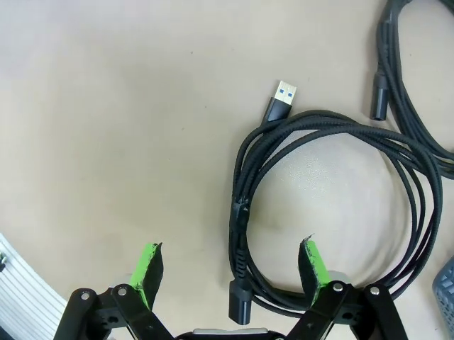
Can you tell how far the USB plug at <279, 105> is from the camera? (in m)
0.154 metres

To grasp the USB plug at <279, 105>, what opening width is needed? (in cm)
1.4 centimetres

